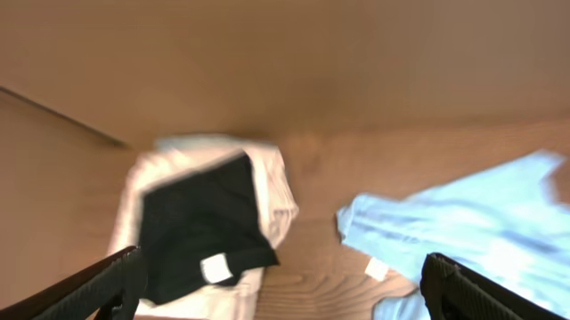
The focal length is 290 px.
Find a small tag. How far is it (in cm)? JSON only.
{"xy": [216, 272], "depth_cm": 37.2}
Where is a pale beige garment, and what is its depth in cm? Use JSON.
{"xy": [216, 302], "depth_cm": 39.1}
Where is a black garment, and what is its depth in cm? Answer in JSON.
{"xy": [200, 225], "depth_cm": 39.4}
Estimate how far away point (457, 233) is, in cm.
43.2
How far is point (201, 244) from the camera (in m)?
0.38
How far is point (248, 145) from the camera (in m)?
0.47
